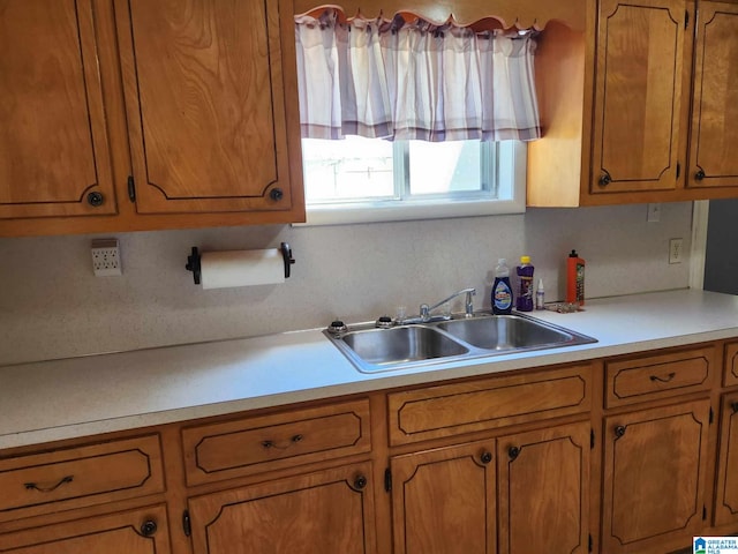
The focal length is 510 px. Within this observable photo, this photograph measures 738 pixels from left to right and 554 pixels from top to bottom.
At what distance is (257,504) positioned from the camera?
4.46ft

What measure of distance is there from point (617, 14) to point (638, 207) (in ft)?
2.83

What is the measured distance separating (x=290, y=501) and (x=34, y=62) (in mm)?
1307

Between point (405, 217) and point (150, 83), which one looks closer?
point (150, 83)

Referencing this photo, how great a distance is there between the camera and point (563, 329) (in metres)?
1.82

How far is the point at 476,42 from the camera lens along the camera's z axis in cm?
190

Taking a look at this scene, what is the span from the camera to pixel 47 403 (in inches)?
51.8

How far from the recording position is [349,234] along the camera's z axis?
6.31 ft

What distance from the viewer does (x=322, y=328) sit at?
1.93m

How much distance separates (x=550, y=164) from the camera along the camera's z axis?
6.43ft

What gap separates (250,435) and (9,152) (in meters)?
0.94

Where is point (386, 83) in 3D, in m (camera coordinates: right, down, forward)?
(0.06, -0.69, 1.81)

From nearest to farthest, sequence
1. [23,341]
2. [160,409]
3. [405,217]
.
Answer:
[160,409], [23,341], [405,217]

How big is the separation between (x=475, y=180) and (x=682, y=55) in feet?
2.79

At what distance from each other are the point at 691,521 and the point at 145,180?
7.12ft

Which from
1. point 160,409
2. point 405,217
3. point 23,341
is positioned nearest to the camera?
point 160,409

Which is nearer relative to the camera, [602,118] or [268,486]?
[268,486]

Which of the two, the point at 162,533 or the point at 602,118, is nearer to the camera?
the point at 162,533

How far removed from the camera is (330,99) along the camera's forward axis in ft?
5.78

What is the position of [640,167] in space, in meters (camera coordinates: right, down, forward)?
(1.00, -0.40, 1.87)

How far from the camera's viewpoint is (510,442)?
1.58 meters

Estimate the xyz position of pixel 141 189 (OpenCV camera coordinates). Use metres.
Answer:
(-0.62, -0.24, 1.39)

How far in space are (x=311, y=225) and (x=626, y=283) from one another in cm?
148
